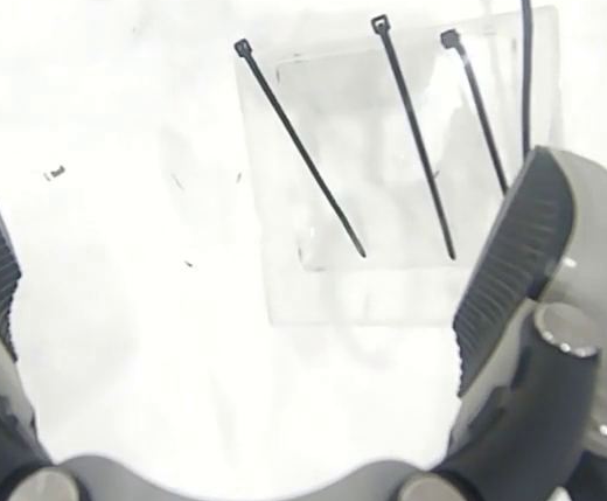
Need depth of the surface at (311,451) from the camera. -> 24.6 centimeters
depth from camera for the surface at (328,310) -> 22.3 centimeters
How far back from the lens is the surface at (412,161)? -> 19.7 centimeters
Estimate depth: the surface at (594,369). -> 8.1 centimeters
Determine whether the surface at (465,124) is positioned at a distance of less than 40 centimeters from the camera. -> yes
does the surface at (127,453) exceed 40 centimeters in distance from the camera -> no
